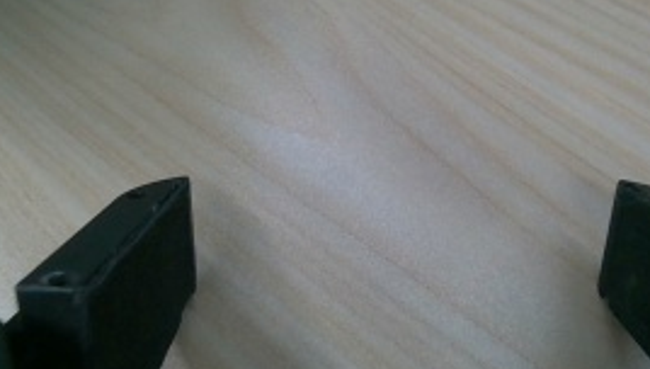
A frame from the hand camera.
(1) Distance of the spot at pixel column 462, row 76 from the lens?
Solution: Roughly 127 mm
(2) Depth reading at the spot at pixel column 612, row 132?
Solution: Roughly 118 mm
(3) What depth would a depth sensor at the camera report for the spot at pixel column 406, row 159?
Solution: Roughly 117 mm
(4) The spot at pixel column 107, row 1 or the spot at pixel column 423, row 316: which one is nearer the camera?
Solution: The spot at pixel column 423, row 316
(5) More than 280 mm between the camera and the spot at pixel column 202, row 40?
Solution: No
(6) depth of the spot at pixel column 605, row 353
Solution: Roughly 97 mm
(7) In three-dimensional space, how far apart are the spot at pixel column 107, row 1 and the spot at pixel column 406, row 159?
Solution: Roughly 92 mm
